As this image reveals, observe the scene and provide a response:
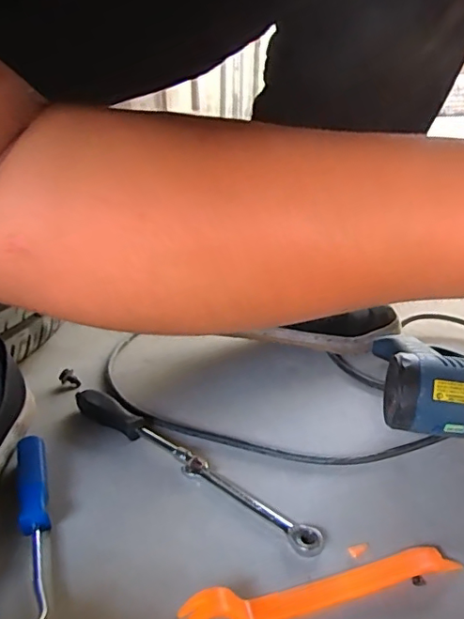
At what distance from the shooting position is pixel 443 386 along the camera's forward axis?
0.431 metres

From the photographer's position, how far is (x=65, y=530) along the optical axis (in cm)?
39.2

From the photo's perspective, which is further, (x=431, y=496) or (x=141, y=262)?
(x=431, y=496)

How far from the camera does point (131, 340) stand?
2.194 ft

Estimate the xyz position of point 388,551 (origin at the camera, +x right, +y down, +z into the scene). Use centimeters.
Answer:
(11.6, 17.9, 35.5)

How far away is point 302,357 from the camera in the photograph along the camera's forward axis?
61.9 cm

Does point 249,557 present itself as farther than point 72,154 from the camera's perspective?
Yes

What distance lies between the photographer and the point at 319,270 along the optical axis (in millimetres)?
185

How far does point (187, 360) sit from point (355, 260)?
18.89 inches

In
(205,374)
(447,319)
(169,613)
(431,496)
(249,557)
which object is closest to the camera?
(169,613)

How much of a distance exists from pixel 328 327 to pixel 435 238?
454 mm

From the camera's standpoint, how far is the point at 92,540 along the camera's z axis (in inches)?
15.00

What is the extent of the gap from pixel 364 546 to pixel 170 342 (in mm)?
370

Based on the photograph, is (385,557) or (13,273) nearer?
(13,273)

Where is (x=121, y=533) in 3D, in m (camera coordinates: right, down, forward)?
(-0.081, 0.170, 0.382)

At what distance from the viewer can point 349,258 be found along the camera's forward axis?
7.09 inches

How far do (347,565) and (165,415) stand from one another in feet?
0.808

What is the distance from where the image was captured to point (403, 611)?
0.313 meters

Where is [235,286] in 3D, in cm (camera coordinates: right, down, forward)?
(0.2, -0.7, 19.2)

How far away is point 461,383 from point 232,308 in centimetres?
31.1

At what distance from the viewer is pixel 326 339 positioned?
0.616 m

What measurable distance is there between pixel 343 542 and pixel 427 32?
0.375 metres

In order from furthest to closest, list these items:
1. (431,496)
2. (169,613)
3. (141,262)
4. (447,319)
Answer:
(447,319)
(431,496)
(169,613)
(141,262)
